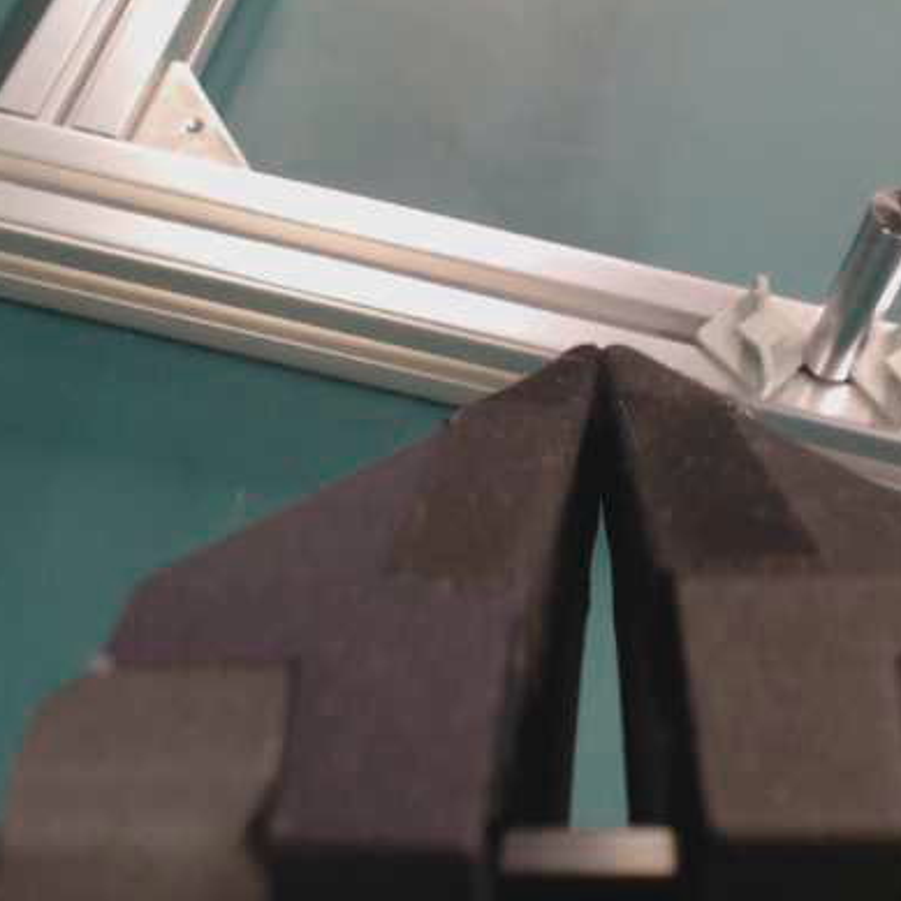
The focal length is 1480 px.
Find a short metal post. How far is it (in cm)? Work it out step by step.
Pixel: (895, 223)
Edge pixels: (838, 271), (892, 298)
Apparent size = √((892 - 838)² + (298 - 271)²) = 60 px
Physical size ≈ 1.2 cm
Distance from the camera = focal length · physical size / apparent size = 1480 · 1.2 / 60 = 29.6 cm
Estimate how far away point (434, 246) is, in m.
0.33
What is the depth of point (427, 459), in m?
0.11
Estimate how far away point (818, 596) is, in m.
0.08
